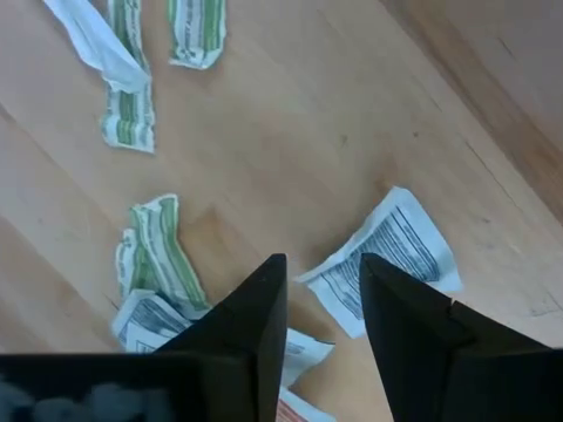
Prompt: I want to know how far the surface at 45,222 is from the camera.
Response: Approximately 174 mm

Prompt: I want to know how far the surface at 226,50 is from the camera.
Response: Approximately 124 mm

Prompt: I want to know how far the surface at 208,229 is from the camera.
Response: Approximately 149 mm

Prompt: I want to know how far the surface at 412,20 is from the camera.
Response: Approximately 105 mm

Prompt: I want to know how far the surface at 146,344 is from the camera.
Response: Approximately 154 mm

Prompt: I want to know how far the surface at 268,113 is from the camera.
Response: Approximately 127 mm

